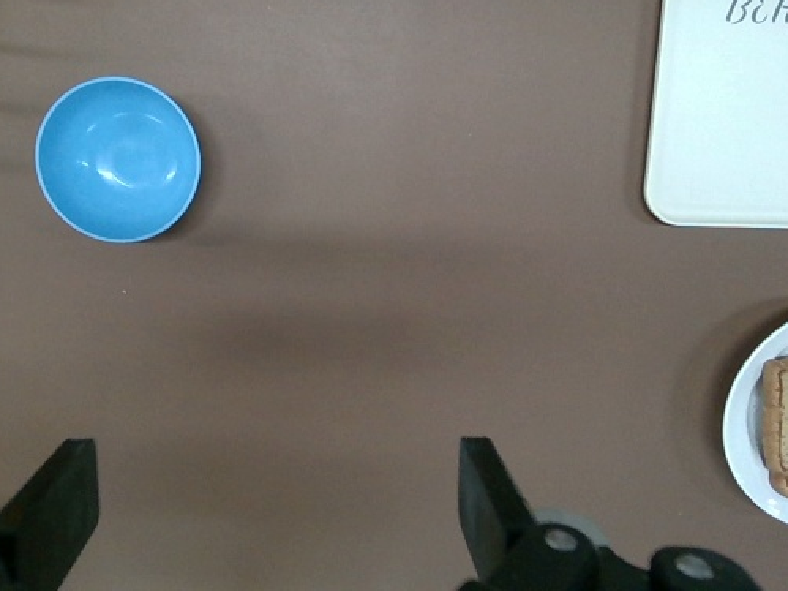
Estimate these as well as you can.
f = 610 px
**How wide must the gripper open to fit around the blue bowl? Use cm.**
Best guess: 13.4 cm.

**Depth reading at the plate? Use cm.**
It's roughly 56.3 cm from the lens.

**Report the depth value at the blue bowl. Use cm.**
It's roughly 53.4 cm from the lens.

